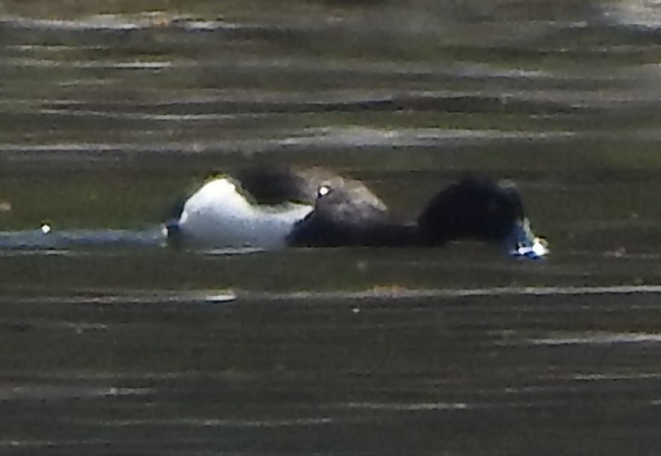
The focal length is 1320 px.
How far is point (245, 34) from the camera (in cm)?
131.1
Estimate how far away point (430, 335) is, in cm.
137.7
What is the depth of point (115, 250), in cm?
134.9
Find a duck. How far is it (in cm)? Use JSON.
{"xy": [343, 214], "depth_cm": 133.7}
